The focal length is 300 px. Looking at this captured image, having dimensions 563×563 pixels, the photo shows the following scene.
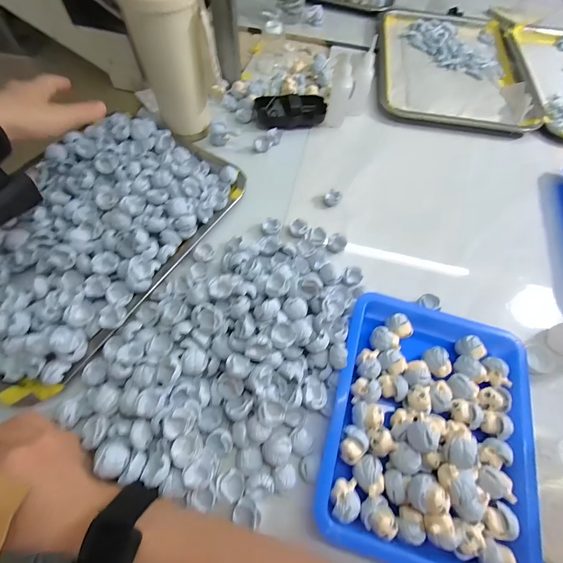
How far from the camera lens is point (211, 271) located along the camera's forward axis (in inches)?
13.63

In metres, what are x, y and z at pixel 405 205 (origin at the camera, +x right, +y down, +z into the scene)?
(0.176, -0.107, 0.426)

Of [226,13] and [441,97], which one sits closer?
[226,13]

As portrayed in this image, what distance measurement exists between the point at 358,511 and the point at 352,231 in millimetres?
297

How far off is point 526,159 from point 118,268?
59.6 centimetres

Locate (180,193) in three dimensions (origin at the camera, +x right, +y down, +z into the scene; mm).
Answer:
(-122, -106, 358)

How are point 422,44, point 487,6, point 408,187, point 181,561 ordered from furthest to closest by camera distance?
point 487,6
point 422,44
point 408,187
point 181,561

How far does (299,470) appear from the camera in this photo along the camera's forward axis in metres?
0.264

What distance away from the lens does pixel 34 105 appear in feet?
0.861

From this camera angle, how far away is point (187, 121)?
423 millimetres

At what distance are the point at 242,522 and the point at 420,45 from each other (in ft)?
2.646

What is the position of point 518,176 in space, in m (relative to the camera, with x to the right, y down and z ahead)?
(0.351, -0.155, 0.446)

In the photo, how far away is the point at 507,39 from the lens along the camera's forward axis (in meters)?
0.593

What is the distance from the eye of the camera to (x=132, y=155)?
393 millimetres

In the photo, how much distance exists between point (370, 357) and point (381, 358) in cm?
1.2

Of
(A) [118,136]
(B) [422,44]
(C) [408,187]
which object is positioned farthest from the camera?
(B) [422,44]

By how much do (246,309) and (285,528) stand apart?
0.187 m

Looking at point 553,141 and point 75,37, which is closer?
point 553,141

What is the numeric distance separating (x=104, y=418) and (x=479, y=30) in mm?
925

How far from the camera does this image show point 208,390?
271 mm

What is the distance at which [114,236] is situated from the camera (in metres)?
0.326

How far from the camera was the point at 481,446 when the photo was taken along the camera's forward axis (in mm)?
272

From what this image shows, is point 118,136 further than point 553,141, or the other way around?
point 553,141
